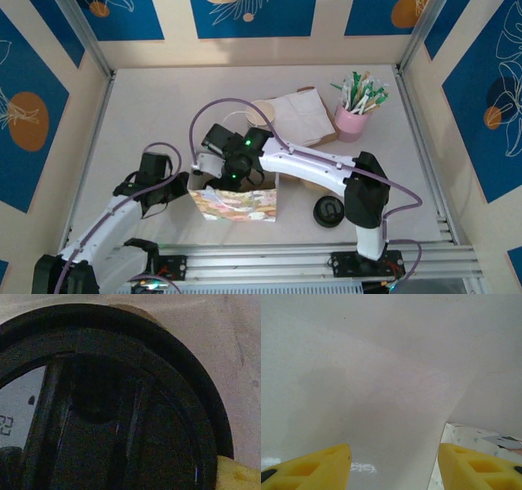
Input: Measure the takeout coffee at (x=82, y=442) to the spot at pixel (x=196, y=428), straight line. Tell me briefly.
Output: Somewhere around 1.1 inches.
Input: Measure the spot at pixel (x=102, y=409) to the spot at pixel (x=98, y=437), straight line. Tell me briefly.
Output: Somewhere around 0.3 inches.
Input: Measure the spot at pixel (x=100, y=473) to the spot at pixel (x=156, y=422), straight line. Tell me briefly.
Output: Somewhere around 0.7 inches.
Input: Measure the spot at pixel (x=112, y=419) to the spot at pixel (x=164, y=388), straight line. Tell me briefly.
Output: Somewhere around 0.6 inches.
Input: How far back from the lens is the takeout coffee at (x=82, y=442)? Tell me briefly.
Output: Around 3.2 inches.
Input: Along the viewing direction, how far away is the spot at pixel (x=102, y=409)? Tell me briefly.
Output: Close to 3.3 inches.
